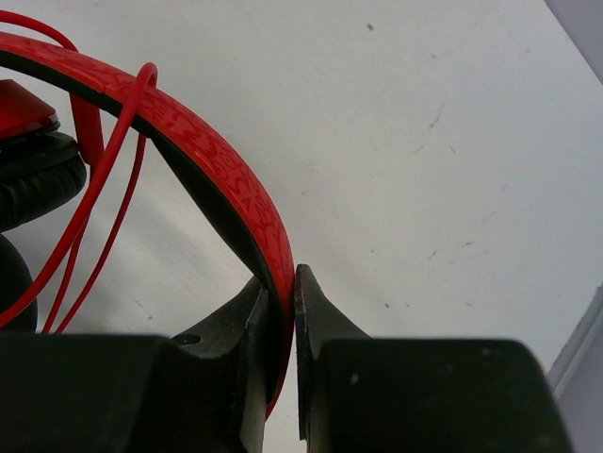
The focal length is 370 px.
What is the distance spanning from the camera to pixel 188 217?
0.964ft

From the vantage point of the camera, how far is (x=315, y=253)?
32.3cm

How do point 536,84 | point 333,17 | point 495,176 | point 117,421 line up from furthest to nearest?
point 536,84 > point 495,176 > point 333,17 > point 117,421

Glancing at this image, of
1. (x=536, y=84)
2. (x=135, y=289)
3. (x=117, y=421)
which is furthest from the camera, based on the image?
(x=536, y=84)

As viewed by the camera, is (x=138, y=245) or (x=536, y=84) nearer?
(x=138, y=245)

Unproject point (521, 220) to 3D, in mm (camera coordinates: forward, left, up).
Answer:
(395, -237, 13)

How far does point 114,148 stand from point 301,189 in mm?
236

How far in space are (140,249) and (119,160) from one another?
0.230ft

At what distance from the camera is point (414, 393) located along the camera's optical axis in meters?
0.033

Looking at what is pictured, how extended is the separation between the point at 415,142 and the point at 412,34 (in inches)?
4.47

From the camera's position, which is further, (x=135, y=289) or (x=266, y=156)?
(x=266, y=156)

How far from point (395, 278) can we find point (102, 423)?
0.331 metres

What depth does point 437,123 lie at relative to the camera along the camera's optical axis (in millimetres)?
372

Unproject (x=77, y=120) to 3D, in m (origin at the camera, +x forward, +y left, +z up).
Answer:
(0.131, 0.080, 0.040)

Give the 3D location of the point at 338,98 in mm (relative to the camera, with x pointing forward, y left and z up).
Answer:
(341, -34, 124)

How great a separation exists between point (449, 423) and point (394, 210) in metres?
0.328

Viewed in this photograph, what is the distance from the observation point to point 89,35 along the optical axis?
283mm

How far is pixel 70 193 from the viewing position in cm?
12.8

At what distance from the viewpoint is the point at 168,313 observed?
28.3 centimetres

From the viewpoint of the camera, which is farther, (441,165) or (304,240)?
(441,165)

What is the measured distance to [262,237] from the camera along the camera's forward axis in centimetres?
10.8

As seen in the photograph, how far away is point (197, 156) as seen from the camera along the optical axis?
0.330ft

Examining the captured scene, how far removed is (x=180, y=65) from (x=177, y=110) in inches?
9.02
